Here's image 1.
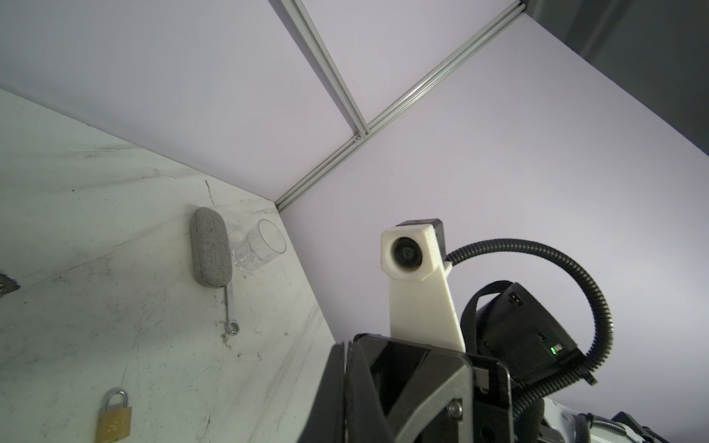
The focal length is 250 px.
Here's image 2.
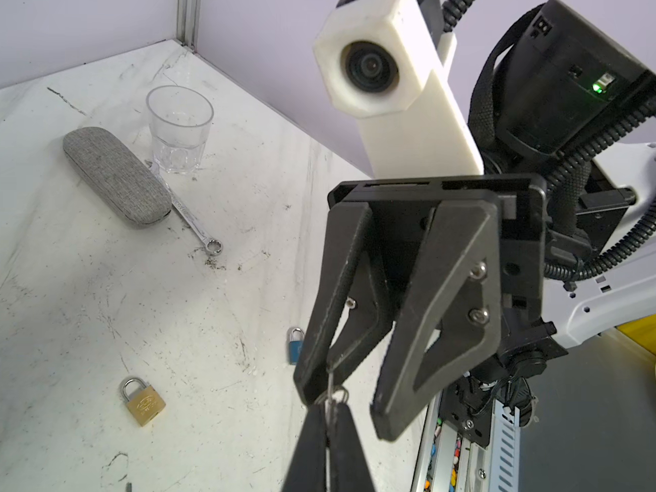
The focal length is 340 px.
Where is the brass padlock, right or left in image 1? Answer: left
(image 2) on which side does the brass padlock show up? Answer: left
